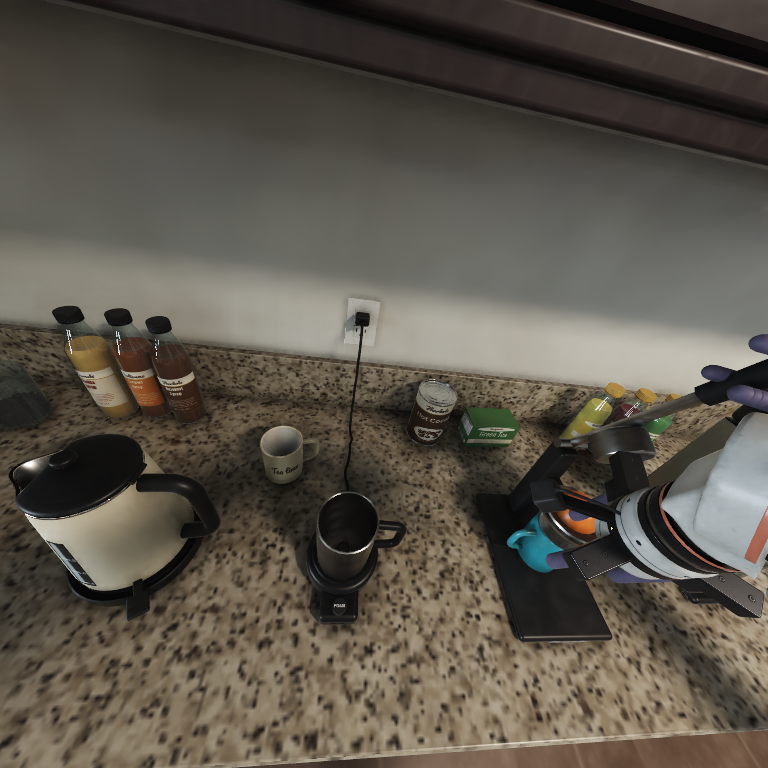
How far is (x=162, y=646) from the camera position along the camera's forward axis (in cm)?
41.0

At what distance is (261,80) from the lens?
1.418ft

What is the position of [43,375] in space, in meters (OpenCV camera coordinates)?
(-0.849, -0.021, 0.727)

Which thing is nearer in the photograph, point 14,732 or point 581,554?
point 581,554

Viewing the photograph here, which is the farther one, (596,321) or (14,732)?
(596,321)

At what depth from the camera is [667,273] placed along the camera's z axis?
25.36 inches

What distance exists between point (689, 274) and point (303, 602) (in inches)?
40.19

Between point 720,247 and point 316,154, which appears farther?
point 720,247

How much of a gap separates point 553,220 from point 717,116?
1.167ft

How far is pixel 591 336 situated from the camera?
74.2cm

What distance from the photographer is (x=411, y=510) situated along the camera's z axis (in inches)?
24.52

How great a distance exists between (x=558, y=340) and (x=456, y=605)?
0.64 meters

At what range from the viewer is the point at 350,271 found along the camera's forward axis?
615 millimetres

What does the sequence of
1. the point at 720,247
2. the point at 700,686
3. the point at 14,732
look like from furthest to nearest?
the point at 720,247, the point at 700,686, the point at 14,732

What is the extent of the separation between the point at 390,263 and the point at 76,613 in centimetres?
76.5

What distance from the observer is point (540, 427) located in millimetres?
894

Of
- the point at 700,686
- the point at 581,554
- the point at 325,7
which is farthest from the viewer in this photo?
the point at 700,686

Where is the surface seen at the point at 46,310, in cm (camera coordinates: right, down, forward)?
(-74.5, -16.2, 64.4)

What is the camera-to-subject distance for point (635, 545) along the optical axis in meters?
0.24

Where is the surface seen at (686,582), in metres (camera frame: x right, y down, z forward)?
(0.272, 0.179, 0.262)

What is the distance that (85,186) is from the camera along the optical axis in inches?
19.89

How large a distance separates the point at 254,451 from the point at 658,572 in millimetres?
680

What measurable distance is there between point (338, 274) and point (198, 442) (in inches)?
19.46
